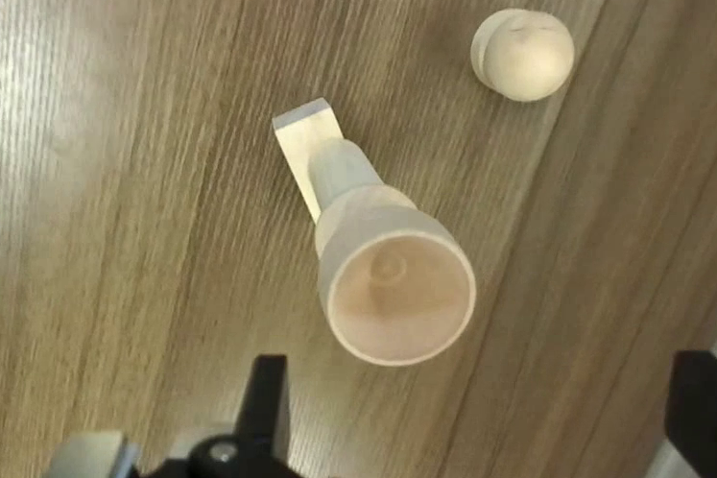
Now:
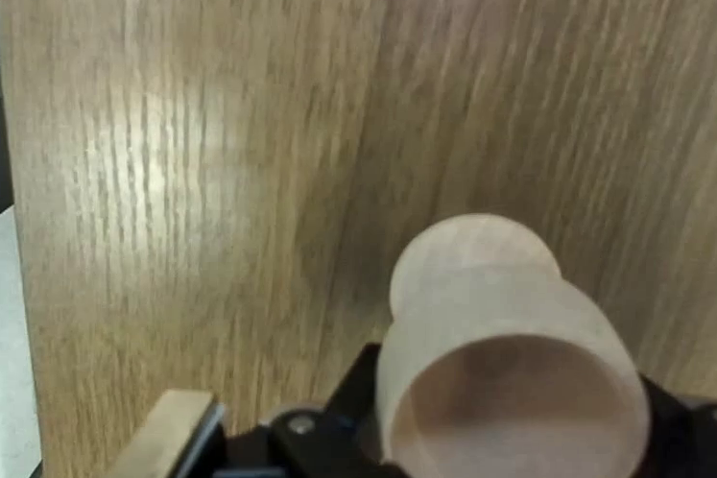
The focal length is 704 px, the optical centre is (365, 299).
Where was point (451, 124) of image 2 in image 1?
out of view
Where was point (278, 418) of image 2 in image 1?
on the gripper
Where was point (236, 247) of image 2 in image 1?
out of view
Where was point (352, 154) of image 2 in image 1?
out of view
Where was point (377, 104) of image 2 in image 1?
out of view
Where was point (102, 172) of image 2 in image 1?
out of view
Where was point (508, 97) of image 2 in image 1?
out of view
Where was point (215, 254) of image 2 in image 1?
out of view
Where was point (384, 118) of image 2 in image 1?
out of view
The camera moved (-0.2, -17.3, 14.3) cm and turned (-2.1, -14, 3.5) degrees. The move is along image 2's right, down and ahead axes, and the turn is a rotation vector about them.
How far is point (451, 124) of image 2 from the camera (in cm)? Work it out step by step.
In image 1: out of view, so can't triangulate
Estimated depth ≈ 16.5 cm
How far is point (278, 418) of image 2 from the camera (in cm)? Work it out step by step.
In image 1: it moves with the camera, so can't triangulate
Estimated depth ≈ 11.8 cm
